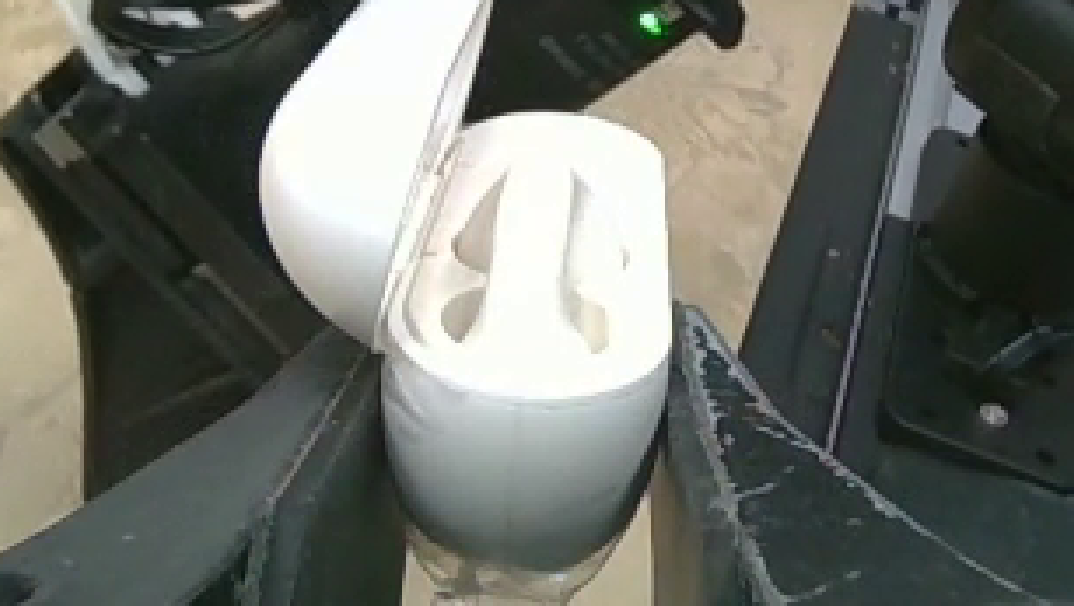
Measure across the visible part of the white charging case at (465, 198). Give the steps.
Real span ~ 5.3 cm
Edge pixels: (366, 2), (628, 521)
Apparent span = sqrt((628 - 366)**2 + (521 - 2)**2) = 581 px
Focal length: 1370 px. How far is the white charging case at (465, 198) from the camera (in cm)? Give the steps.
Depth = focal length * real span / apparent span = 1370 * 5.3 / 581 = 12.5 cm
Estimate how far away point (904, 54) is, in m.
0.692
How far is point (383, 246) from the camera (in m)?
0.108
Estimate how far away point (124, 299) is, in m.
0.310
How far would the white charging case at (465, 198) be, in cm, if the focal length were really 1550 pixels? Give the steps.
Depth = focal length * real span / apparent span = 1550 * 5.3 / 581 = 14.1 cm
